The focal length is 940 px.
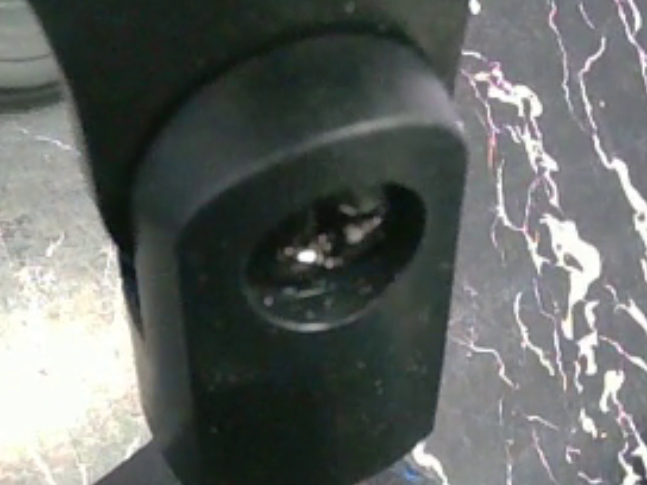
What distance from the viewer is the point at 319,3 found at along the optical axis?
5.3 centimetres

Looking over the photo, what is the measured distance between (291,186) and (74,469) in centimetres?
27.9

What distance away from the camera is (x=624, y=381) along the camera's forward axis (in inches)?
17.34

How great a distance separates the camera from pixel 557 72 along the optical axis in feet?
1.548

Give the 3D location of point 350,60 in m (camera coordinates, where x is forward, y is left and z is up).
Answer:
(0.055, -0.002, 0.011)

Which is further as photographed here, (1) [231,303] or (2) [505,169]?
(2) [505,169]

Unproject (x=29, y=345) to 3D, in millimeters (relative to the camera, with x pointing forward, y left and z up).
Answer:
(312, 100, -35)

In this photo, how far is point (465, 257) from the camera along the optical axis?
413 millimetres

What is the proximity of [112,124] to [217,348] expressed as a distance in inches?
0.65

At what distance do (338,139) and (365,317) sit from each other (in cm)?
1.5

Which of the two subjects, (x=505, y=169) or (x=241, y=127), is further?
(x=505, y=169)

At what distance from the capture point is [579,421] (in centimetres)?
42.1

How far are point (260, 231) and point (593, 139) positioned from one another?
1.449 ft

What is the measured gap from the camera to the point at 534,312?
16.71 inches

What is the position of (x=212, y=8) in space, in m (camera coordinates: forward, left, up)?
(0.051, 0.006, 0.013)

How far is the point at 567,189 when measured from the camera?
0.455m

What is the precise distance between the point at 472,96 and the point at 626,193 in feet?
0.327

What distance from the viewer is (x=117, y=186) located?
5.8cm

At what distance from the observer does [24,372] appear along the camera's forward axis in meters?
0.309
